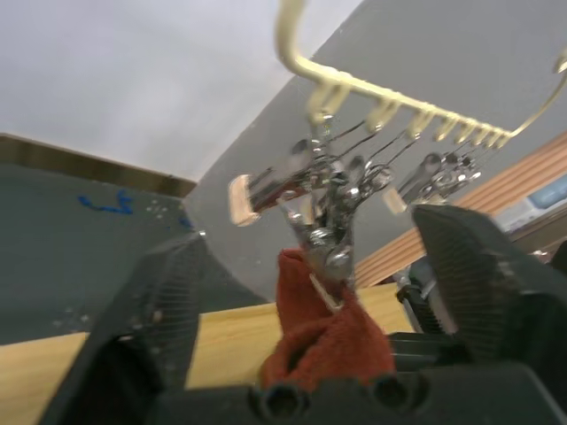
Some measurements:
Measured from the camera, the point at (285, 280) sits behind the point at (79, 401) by 0.058 meters.
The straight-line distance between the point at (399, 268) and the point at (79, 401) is 0.549 meters.
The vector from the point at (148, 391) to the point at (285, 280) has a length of 0.058 meters.
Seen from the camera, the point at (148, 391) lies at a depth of 0.076 meters.
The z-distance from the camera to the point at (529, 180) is 0.448 meters.
